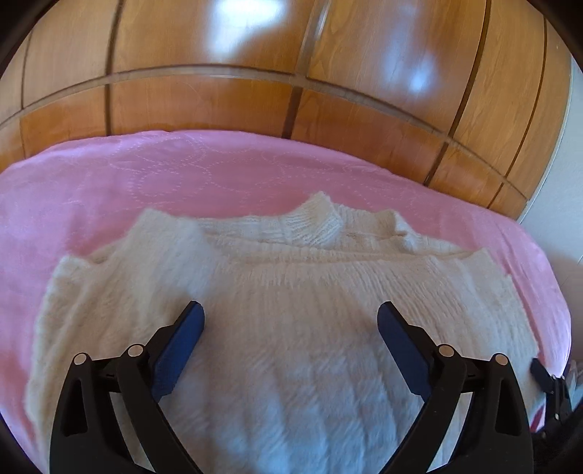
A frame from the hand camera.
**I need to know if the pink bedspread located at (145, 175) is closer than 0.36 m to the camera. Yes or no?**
yes

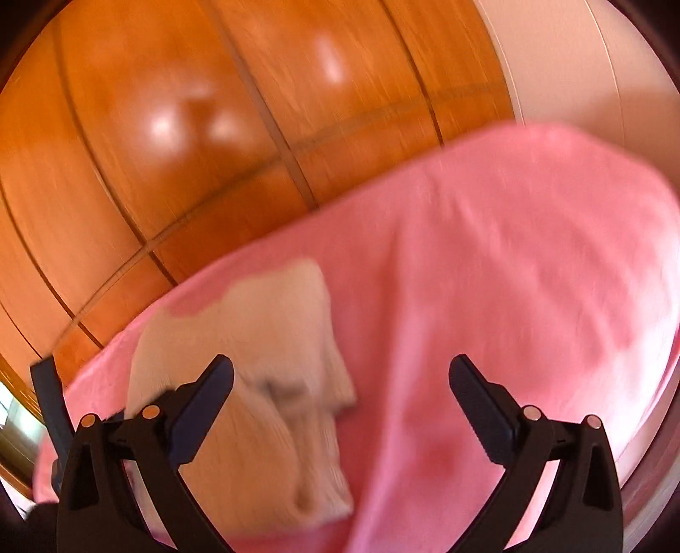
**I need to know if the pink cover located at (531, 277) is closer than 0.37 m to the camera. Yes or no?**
yes

